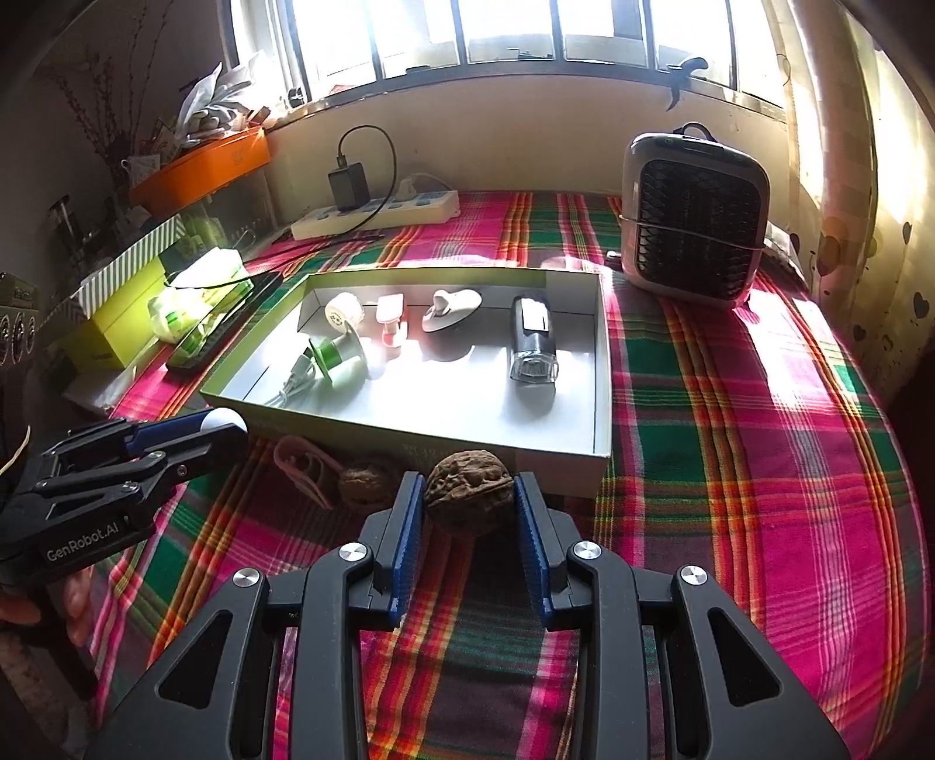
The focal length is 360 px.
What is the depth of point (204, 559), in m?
0.149
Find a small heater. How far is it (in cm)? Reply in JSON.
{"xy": [696, 199], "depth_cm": 18.6}
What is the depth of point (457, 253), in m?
0.342
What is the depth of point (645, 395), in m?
0.194
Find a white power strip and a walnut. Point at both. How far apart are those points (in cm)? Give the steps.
White power strip: at (430, 207), depth ~ 40.9 cm
Walnut: at (468, 489), depth ~ 10.7 cm
Difference across the image ~ 26.5 cm
Depth difference = 40.9 - 10.7 = 30.2 cm
Straight-line distance = sqrt(difference across the image**2 + depth difference**2) = sqrt(26.5**2 + 30.2**2) = 40.2 cm
